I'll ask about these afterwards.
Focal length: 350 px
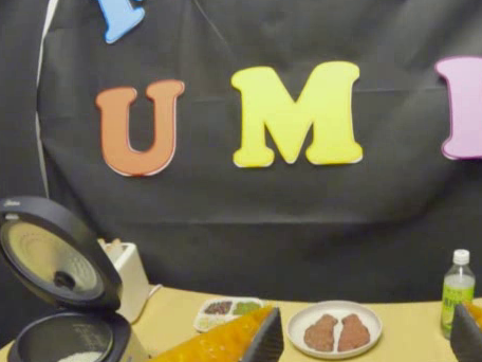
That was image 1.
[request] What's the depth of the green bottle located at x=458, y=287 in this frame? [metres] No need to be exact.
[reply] ~0.49 m
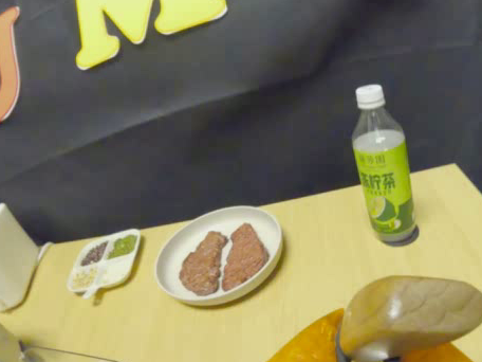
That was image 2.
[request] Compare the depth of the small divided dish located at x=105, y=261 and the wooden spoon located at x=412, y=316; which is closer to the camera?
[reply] the wooden spoon
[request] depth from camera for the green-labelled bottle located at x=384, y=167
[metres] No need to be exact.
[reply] ~0.34 m
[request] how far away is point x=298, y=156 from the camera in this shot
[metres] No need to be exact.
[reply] ~0.71 m
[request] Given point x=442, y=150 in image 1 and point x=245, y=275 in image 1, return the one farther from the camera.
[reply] point x=245, y=275 in image 1
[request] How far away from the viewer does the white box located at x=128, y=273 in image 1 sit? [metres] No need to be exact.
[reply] ~0.79 m
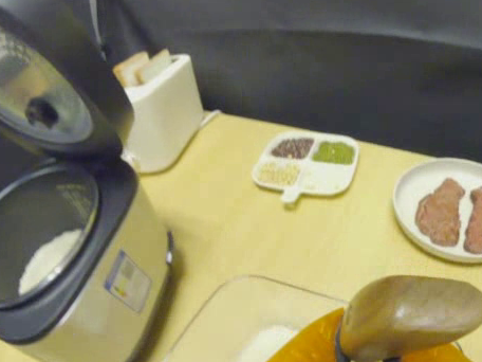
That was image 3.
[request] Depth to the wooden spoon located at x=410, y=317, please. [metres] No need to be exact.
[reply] ~0.07 m
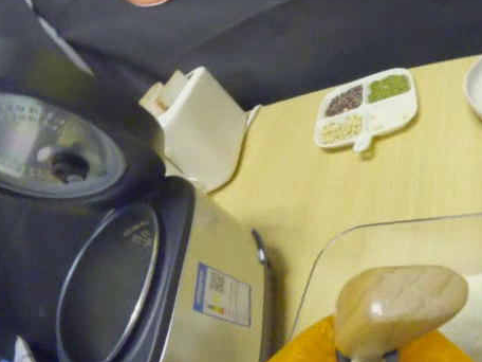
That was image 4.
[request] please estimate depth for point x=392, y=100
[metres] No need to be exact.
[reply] ~0.45 m
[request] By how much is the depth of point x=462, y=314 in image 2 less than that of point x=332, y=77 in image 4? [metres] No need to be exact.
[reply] 0.62 m
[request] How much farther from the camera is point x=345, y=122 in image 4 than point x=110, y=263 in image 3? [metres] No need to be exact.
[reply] 0.21 m
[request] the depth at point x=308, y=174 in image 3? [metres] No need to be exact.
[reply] ~0.53 m
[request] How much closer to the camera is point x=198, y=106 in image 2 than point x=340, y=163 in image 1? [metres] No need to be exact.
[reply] 0.19 m
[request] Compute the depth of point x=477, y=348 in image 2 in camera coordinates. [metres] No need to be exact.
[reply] ~0.22 m
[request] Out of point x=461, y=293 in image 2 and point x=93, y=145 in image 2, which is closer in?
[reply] point x=461, y=293 in image 2
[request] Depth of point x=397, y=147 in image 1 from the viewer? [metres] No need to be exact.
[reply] ~0.81 m
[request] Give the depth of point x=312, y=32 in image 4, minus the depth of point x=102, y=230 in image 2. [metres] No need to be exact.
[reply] -0.24 m
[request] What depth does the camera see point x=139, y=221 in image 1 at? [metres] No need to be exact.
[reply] ~1.06 m
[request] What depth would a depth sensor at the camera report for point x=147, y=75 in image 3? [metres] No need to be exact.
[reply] ~0.56 m
